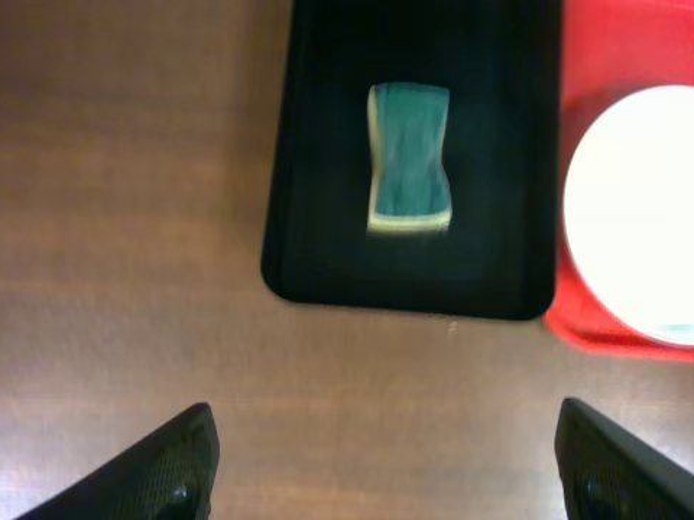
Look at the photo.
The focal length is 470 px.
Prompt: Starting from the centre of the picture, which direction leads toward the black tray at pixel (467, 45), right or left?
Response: Right.

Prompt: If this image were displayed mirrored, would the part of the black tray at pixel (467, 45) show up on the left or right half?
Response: Left.

